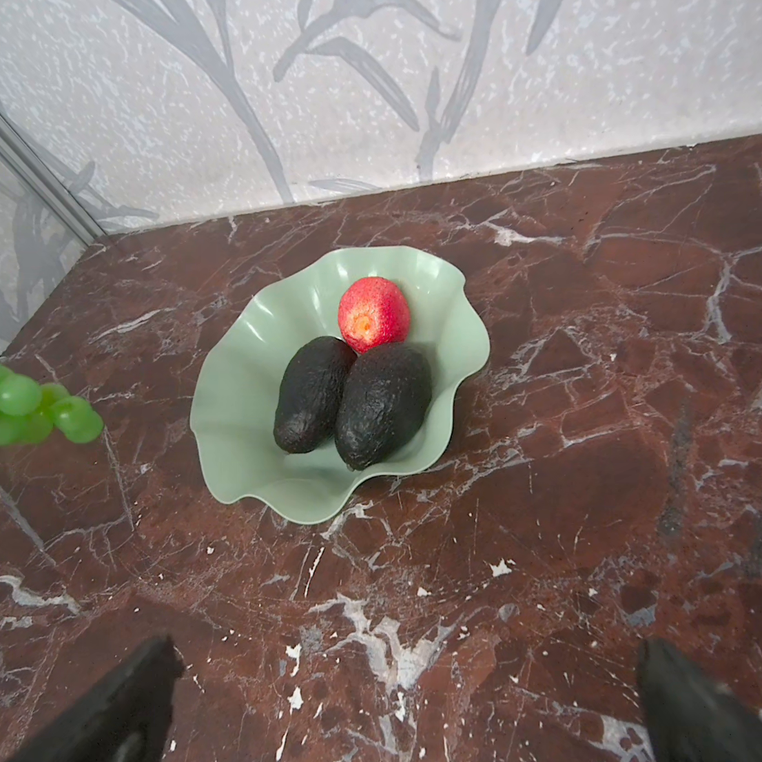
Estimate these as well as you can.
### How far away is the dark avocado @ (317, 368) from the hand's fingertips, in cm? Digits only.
26.9

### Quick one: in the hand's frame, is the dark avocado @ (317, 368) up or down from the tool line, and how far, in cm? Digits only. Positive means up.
-5.4

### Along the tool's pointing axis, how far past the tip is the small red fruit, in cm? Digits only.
27.6

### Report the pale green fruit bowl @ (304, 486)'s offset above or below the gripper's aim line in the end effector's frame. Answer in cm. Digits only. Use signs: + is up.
-11.2

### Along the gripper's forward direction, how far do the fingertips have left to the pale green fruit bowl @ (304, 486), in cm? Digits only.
20.1

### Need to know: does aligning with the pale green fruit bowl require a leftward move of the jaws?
yes

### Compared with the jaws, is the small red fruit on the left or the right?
left

